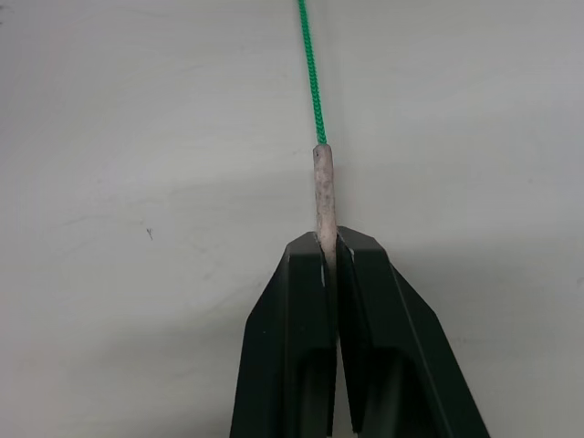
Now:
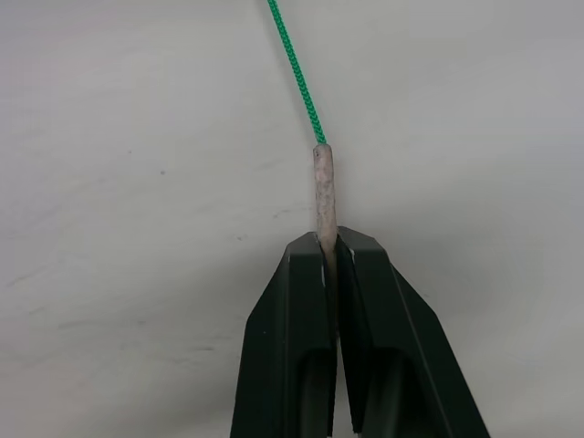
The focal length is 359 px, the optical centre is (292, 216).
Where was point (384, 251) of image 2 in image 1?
on the gripper
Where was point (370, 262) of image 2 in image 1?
on the gripper
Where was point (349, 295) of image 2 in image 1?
on the gripper
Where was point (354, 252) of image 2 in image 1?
on the gripper
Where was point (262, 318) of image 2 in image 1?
on the gripper
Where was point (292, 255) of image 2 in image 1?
on the gripper
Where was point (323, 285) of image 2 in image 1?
on the gripper
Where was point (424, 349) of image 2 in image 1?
on the gripper
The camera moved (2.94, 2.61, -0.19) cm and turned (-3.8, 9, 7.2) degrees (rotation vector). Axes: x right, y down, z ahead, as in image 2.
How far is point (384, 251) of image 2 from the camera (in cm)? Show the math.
In image 1: it moves with the camera, so can't triangulate
Depth by eye ≈ 7.8 cm
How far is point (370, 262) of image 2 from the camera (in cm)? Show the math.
In image 1: it moves with the camera, so can't triangulate
Depth by eye ≈ 7.4 cm
